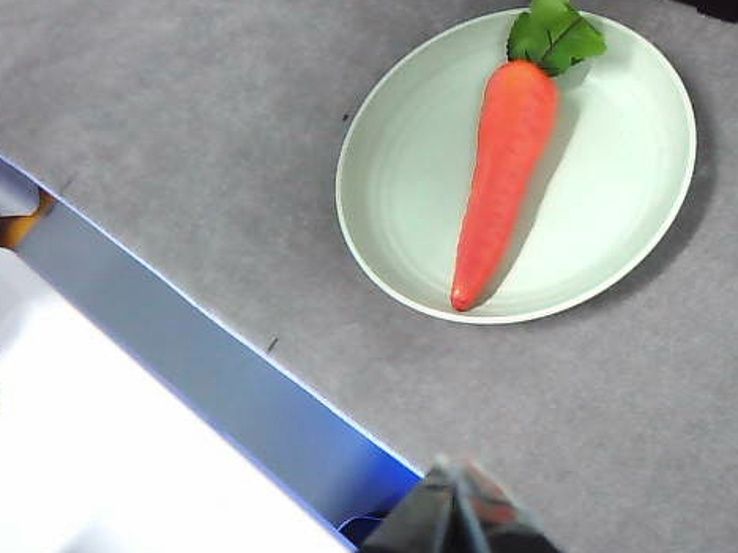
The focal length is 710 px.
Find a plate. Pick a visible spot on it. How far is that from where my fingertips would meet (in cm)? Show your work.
Where the fingertips would meet: pixel (455, 479), depth ≈ 13.4 cm
Plate: pixel (617, 174), depth ≈ 40.0 cm
Forward = object depth − fingertip depth = 40.0 − 13.4 = 26.6 cm
Right of the fingertips ≈ 9.1 cm
Down from the fingertips ≈ -12.1 cm
Total distance = √(forward² + right² + down²) = √(26.6² + 9.1² + (-12.1)²) = 30.6 cm
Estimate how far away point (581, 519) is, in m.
0.343
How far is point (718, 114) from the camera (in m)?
0.397
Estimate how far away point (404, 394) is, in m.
0.390
